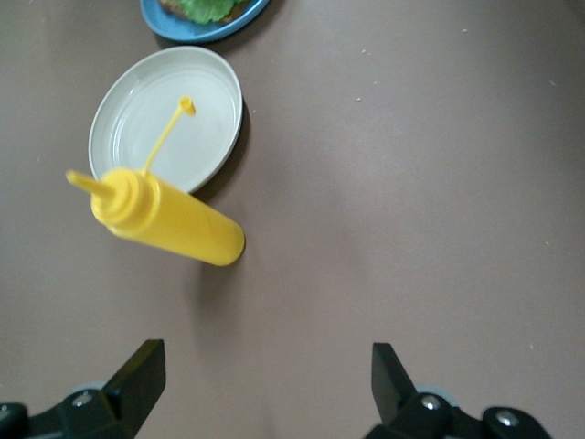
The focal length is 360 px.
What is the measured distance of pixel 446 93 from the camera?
336 mm

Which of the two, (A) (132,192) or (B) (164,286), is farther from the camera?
(B) (164,286)

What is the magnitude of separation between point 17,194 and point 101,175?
159mm

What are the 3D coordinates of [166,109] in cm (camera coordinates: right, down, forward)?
(-15.3, -13.4, 42.0)

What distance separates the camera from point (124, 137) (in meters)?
0.427

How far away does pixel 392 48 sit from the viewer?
14.42 inches

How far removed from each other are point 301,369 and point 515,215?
0.223 metres

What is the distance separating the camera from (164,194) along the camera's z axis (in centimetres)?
24.2

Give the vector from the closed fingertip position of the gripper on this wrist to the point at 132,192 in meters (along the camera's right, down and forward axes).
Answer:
(-0.092, -0.078, 0.058)

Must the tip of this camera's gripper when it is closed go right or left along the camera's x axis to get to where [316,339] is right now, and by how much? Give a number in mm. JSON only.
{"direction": "right", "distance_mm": 30}

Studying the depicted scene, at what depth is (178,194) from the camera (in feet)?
0.854

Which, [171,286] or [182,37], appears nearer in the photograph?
[171,286]

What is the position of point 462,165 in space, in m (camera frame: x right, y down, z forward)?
(0.150, -0.050, 0.315)

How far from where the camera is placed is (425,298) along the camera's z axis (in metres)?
0.294

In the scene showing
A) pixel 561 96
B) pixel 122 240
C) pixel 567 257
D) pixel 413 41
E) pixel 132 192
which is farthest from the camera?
pixel 122 240

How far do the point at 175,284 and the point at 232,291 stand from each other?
0.065 m

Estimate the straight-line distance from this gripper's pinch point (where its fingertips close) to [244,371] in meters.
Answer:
0.176

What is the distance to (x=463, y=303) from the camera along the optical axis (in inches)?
11.24

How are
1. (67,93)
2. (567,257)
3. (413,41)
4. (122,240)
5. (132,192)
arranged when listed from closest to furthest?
1. (132,192)
2. (567,257)
3. (413,41)
4. (122,240)
5. (67,93)

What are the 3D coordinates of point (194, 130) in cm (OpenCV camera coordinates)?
(-11.4, -10.3, 40.0)

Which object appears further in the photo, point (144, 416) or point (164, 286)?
point (164, 286)

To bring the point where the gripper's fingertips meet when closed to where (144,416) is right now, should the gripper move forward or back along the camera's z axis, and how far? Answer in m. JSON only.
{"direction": "back", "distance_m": 0.034}

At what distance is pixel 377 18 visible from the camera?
381mm

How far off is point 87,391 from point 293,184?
270mm

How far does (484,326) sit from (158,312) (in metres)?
0.301

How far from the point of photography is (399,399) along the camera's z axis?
112mm

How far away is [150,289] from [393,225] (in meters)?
0.255
